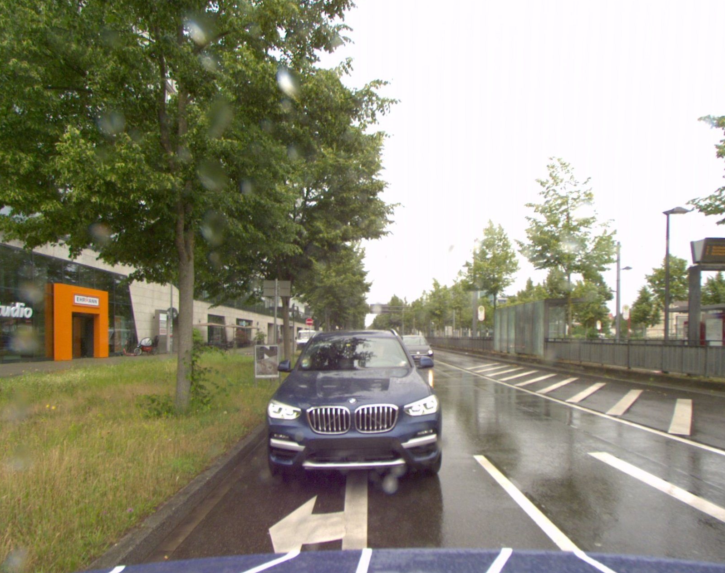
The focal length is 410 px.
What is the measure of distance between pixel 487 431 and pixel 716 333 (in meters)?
24.6

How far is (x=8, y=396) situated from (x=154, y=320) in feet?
79.6

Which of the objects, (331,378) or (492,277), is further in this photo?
(492,277)

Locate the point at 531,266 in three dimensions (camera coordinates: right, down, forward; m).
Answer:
(6.85, -0.76, 16.78)

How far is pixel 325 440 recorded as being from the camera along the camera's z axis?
365 centimetres

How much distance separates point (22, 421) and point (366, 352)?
5.91 m

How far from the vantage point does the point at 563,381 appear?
44.4 feet

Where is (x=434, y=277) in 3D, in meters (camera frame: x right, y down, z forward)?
(8.28, -0.86, 47.13)

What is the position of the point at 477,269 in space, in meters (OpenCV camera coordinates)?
(7.69, -1.00, 27.61)

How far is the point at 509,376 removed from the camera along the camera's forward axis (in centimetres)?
1560

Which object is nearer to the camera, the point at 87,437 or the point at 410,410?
the point at 410,410

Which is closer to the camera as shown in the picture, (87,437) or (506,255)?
(87,437)

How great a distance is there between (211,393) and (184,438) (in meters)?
3.31

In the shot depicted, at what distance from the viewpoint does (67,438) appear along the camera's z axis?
18.1ft

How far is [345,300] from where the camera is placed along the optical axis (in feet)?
115

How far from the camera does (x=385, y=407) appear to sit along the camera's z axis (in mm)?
3933

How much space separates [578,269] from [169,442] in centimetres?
1599

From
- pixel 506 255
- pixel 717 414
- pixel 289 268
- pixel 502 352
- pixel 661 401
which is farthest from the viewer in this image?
pixel 506 255

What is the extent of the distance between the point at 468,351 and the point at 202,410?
87.7 feet

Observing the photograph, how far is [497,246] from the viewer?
2675cm

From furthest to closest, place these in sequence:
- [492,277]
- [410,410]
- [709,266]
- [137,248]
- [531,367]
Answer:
[492,277] → [531,367] → [709,266] → [137,248] → [410,410]

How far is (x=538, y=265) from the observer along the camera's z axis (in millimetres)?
16597

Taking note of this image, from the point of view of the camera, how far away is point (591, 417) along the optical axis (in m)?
7.59
